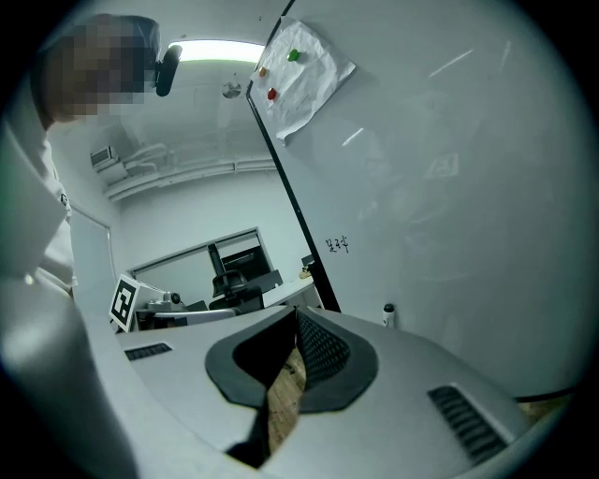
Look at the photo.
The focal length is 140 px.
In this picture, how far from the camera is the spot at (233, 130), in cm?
202 centimetres
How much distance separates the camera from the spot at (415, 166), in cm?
12 centimetres
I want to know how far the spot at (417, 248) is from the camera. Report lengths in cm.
14 centimetres
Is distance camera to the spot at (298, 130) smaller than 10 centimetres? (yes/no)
no
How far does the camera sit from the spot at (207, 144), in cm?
195 centimetres
